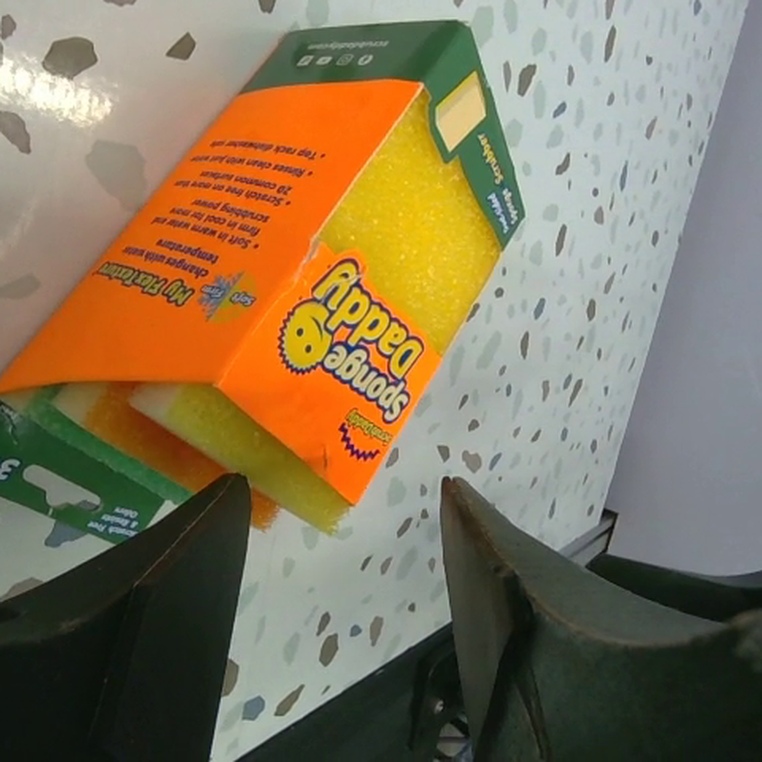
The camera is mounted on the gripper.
I need the length of the orange smiley-sponge pack @ column 269, row 318. A rough figure will do. Don't use digits.

One hundred seventy-three millimetres

What's the grasp width for the orange smiley-sponge pack @ column 269, row 318? A rough figure will do. Don't use digits.

Ninety-three millimetres

For this image, determine the depth of the orange smiley-sponge pack @ column 269, row 318. A rough figure will do. Don't use digits.

One hundred thirty-one millimetres

